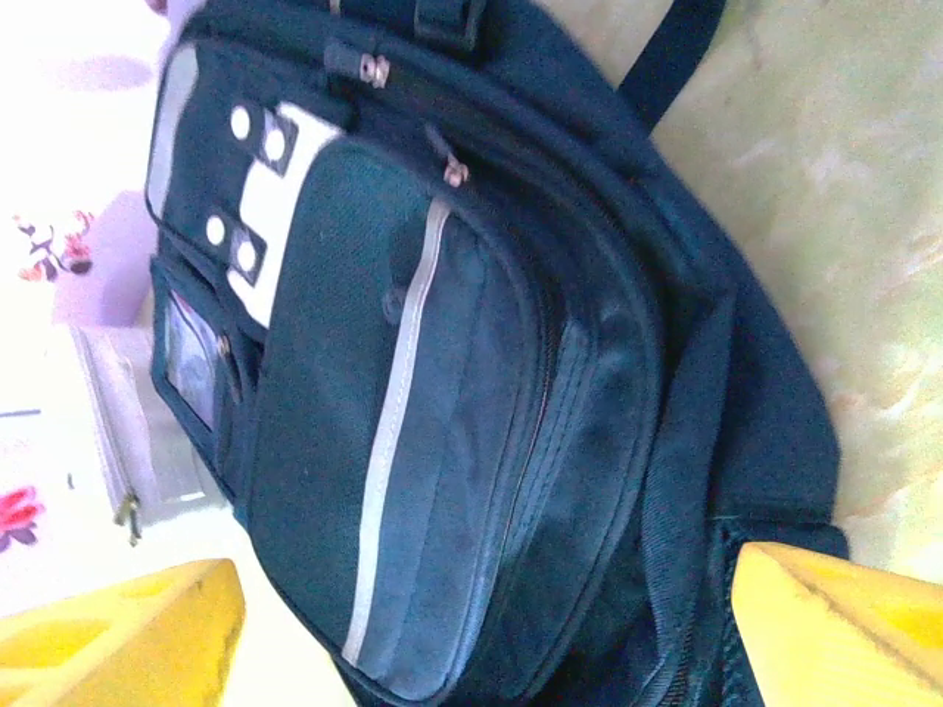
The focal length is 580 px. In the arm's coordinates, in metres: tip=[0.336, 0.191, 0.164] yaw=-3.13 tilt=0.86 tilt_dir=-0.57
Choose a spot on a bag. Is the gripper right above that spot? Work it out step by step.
Bag: pixel (498, 404)
Spot straight below the gripper: (728, 475)
Gap right in the picture ≈ -0.060 m
Gap up in the picture ≈ 0.020 m
Picture right, in the arm's axes = (cos(yaw), sin(yaw)) = (cos(-3.13), sin(-3.13)) = (-1.000, -0.012)
Picture up, in the arm's axes = (-sin(yaw), cos(yaw)) = (0.012, -1.000)
Move = gap right × picture right + gap up × picture up = -0.060 × (-1.000, -0.012) + 0.020 × (0.012, -1.000) = (0.060, -0.019) m
New position = tip + move = (0.336, 0.191) + (0.060, -0.019) = (0.396, 0.172) m
Distance to move = √(0.060² + (-0.019)²) = 0.063 m
Lined up (within 0.02 m)? 0.063 ≥ 0.02, so no
